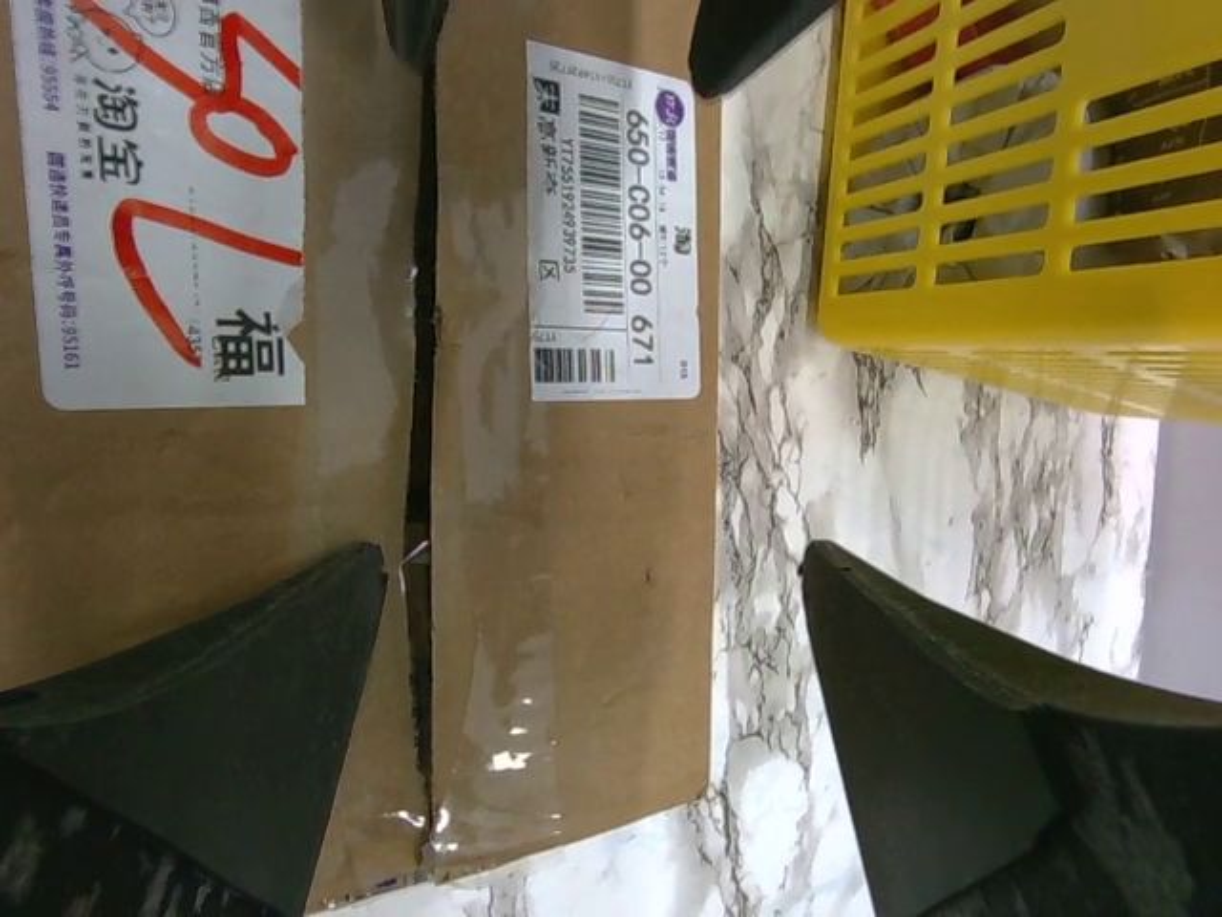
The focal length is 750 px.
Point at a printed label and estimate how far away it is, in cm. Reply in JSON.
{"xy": [613, 125], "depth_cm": 16.4}
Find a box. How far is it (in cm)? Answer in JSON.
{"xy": [566, 616], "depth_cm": 16.4}
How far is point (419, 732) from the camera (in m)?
0.15
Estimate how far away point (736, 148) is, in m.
0.31
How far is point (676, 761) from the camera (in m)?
0.18
